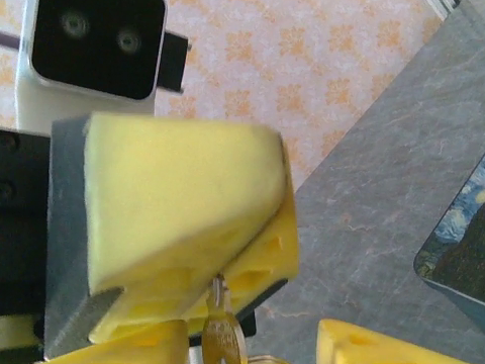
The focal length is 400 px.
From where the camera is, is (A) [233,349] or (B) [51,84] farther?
(B) [51,84]

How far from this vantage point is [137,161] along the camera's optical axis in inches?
2.83

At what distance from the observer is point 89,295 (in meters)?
0.070

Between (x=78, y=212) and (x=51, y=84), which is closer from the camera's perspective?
(x=78, y=212)

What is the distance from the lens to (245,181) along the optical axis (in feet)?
0.221

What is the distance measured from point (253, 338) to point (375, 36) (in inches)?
22.17

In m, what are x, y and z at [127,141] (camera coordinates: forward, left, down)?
(0.073, 0.021, -0.008)

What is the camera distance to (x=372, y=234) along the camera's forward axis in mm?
433

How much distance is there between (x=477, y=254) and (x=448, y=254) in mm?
19

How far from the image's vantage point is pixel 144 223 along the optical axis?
68mm

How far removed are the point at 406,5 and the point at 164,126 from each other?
0.780 m

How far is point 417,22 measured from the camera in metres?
0.727

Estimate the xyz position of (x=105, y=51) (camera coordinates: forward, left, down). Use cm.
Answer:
(13.9, 4.8, -4.5)

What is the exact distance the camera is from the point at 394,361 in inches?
2.74

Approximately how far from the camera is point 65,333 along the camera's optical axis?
0.081 metres

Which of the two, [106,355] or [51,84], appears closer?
[106,355]

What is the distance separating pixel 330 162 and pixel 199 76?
25.9 cm
